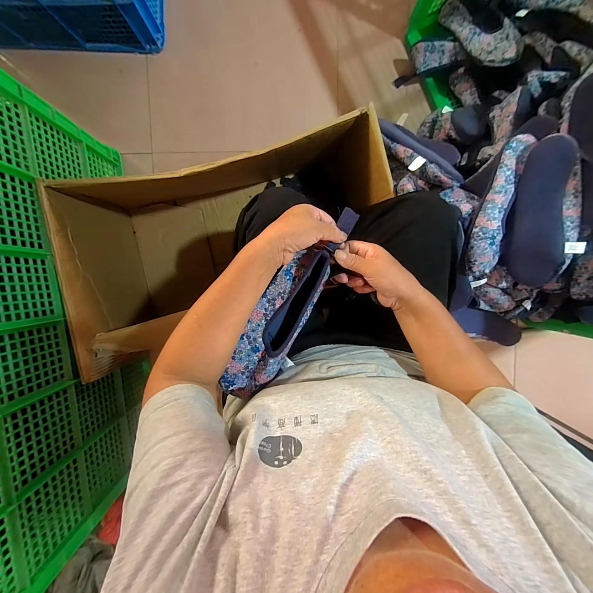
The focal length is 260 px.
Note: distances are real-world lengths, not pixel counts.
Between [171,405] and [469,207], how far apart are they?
2.091 ft

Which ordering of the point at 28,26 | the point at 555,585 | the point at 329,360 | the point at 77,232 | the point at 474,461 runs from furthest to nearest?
the point at 28,26 > the point at 77,232 > the point at 329,360 > the point at 474,461 > the point at 555,585

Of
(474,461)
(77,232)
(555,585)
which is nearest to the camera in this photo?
(555,585)

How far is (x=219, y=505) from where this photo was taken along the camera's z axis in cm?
20.1

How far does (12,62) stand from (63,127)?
49.8 centimetres

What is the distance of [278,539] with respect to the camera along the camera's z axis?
0.609ft

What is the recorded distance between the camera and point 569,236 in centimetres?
48.5

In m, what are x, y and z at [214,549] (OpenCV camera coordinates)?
(-0.059, 0.181, 0.183)

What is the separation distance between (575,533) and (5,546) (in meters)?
0.763

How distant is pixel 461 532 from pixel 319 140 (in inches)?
26.19

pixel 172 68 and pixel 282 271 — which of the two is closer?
pixel 282 271

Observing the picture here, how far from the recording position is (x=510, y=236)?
1.726ft

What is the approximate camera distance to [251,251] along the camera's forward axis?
32.8cm

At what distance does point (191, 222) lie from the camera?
2.672 ft

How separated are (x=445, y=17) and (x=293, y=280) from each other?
95.7 centimetres

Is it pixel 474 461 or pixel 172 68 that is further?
pixel 172 68

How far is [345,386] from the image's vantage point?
1.079 ft

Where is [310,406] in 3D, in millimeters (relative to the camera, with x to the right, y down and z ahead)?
(16, 130, 303)

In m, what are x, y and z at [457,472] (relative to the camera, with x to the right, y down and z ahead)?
(0.141, 0.153, 0.223)

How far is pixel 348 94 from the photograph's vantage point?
0.823 meters

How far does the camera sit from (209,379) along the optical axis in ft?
1.118

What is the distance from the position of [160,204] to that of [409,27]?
93.1cm

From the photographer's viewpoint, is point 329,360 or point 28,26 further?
point 28,26
